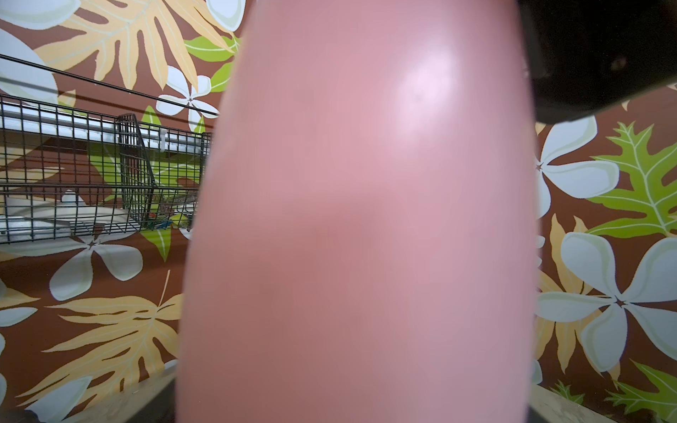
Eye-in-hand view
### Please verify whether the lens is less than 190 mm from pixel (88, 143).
No

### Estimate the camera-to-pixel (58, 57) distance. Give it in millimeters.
295 mm

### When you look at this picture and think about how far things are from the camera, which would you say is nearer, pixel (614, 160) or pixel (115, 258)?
Pixel (115, 258)

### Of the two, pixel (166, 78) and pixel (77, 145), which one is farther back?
Pixel (166, 78)

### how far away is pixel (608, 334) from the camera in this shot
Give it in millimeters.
470 mm

